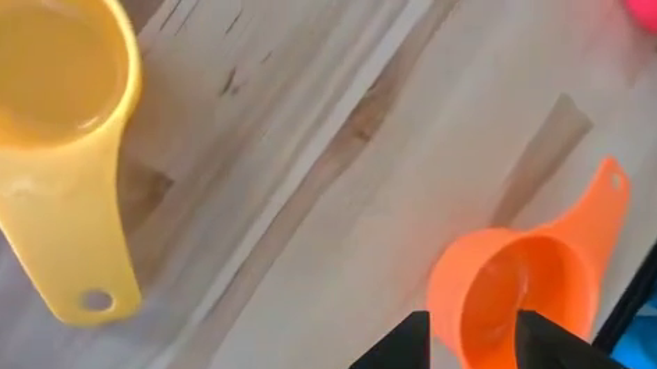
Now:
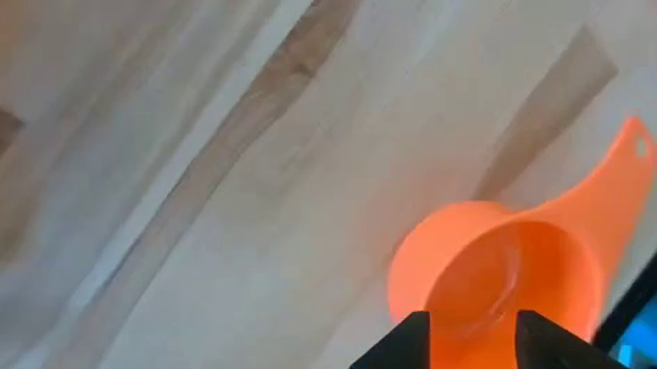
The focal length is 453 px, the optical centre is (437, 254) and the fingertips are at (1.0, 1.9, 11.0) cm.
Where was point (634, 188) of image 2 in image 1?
[614, 209]
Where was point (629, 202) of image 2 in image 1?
[612, 219]
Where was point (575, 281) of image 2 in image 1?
[573, 287]
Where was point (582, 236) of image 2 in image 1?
[577, 247]
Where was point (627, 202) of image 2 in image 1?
[610, 219]
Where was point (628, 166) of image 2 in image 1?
[608, 193]
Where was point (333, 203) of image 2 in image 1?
[383, 235]
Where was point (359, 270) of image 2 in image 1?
[403, 287]
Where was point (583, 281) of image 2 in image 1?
[580, 287]
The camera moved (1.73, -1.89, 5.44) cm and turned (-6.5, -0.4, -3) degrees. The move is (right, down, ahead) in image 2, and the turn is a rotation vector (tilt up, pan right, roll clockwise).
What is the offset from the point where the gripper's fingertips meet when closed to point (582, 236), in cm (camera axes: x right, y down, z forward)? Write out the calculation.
Same point in image 1: (577, 247)
Lens distortion: small
Corrected for the turn = (577, 247) rotated by (6.5, 0.4, 3) degrees = (583, 203)
Disparity in y = 203 - 236 = -33 px
Pixels from centre = 203 - 254 = -51 px
Depth = (focal length × move down - pixels from centre × move ahead) / disparity = (453 × (-1.89) - (-51) × 5.44) / (-33) = (-856.17 - (-277.44)) / (-33) = -578.73 / (-33) = 17.5 cm
Right of the camera = (x - centre x) × depth / focal length = (582 - 437) × 17.5 / 453 = 5.6 cm
Down from the camera = (y - centre y) × depth / focal length = (236 - 254) × 17.5 / 453 = -0.7 cm
Offset = (right, down, depth) - fingertips = (5.6, -0.7, 17.5) - (1.0, 1.9, 11.0) = (4.6, -2.6, 6.5) cm
Would closing now pinch that exact spot? no
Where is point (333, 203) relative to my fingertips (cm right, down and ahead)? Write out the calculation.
Same point in image 1: (383, 235)
Lens distortion: small
Corrected for the turn = (383, 235) rotated by (6.5, 0.4, 3) degrees = (388, 180)
Disparity in x = 388 - 333 = 55 px
Pixels from centre = 388 - 437 = -49 px
Depth = (focal length × move right - pixels from centre × move ahead) / disparity = (453 × 1.73 - (-49) × 5.44) / 55 = (783.69 - (-266.56)) / 55 = 1050.25 / 55 = 19.1 cm
Right of the camera = (x - centre x) × depth / focal length = (333 - 437) × 19.1 / 453 = -4.4 cm
Down from the camera = (y - centre y) × depth / focal length = (203 - 254) × 19.1 / 453 = -2.2 cm
Offset = (right, down, depth) - fingertips = (-4.4, -2.2, 19.1) - (1.0, 1.9, 11.0) = (-5.4, -4.1, 8.1) cm
Would closing now pinch that exact spot? no
